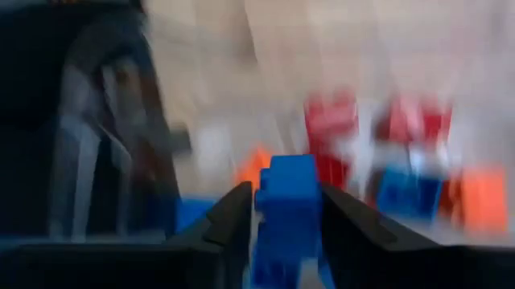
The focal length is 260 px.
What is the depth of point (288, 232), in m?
0.099
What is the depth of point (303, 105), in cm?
20.0
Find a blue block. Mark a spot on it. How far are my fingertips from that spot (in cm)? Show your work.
Where the fingertips would meet: at (284, 190), depth ≈ 10.9 cm
Blue block: at (408, 197), depth ≈ 15.8 cm
Ahead = object depth - fingertip depth = 15.8 - 10.9 = 4.9 cm
Right of the fingertips ≈ 8.0 cm
Down from the fingertips ≈ 1.3 cm
Total distance = √(ahead² + right² + down²) = √(4.9² + 8.0² + 1.3²) = 9.5 cm
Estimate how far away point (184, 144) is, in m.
0.221
